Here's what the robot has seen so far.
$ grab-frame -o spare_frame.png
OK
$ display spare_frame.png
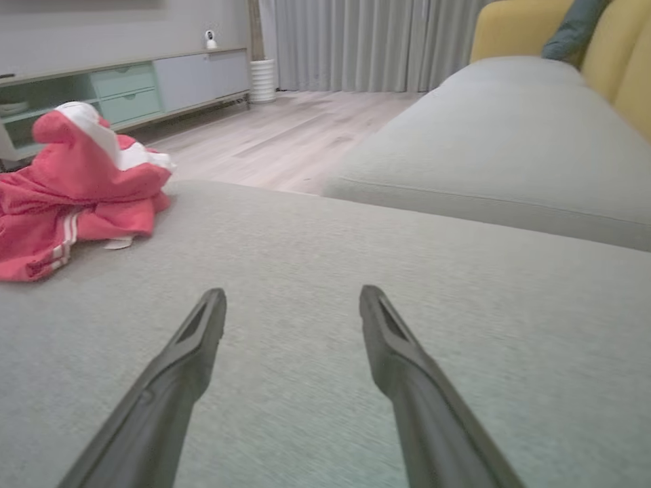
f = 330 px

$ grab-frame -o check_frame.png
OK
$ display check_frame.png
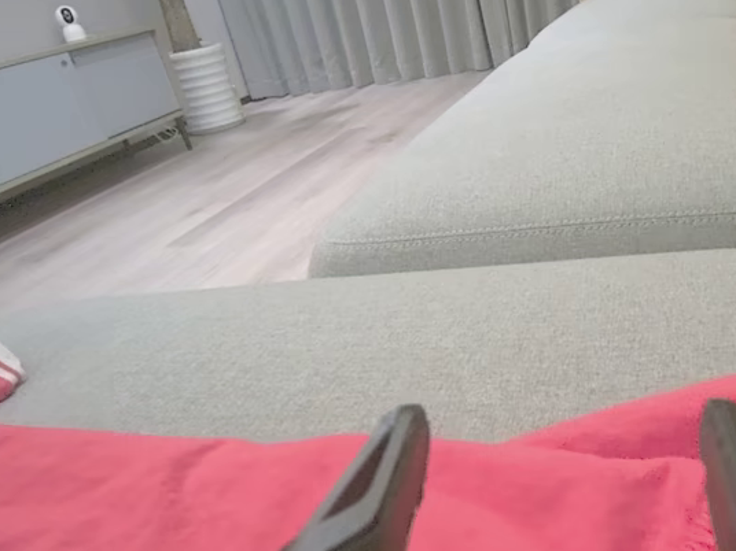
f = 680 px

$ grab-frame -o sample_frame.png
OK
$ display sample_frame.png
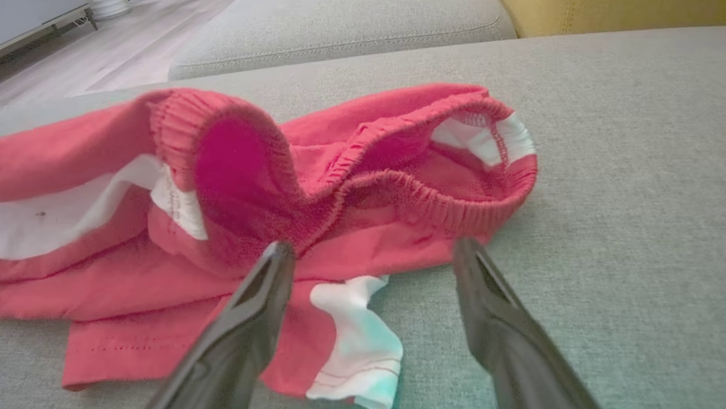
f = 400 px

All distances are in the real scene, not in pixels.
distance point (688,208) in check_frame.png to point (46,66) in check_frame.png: 2716 millimetres
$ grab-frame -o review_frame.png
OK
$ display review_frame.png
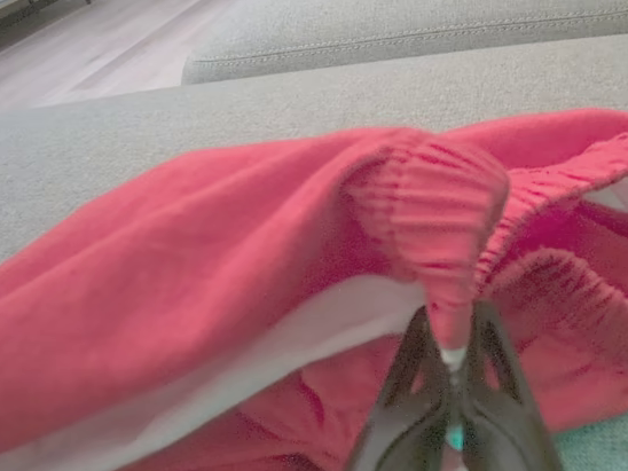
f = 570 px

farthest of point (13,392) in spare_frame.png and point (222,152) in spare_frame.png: point (222,152) in spare_frame.png
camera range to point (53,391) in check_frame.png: 421 millimetres
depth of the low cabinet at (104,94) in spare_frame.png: 1902 millimetres
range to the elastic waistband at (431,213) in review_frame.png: 84 millimetres
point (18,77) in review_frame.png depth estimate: 2271 millimetres
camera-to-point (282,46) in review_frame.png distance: 620 millimetres
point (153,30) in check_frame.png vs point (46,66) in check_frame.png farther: point (153,30) in check_frame.png
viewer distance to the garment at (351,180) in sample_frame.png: 165 millimetres
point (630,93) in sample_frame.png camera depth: 248 millimetres
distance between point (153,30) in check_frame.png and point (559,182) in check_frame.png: 3039 millimetres
